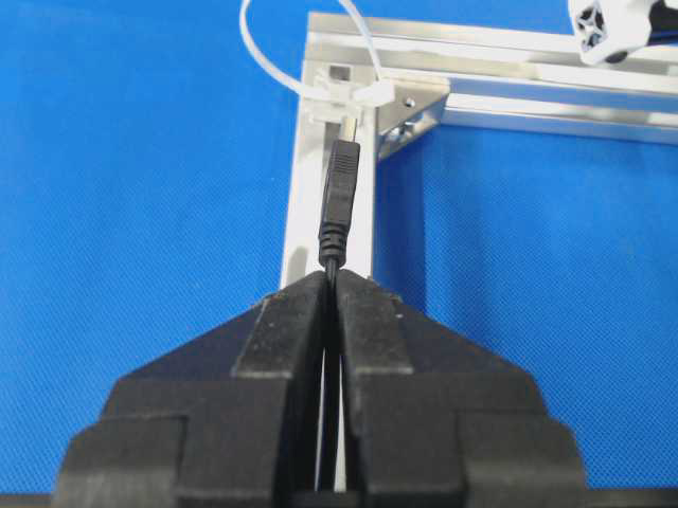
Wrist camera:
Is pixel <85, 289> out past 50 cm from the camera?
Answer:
no
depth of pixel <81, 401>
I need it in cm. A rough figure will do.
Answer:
22
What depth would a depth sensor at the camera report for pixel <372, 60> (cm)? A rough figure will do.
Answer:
26
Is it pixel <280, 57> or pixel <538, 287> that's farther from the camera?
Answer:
pixel <280, 57>
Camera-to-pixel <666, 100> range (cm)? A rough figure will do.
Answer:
27
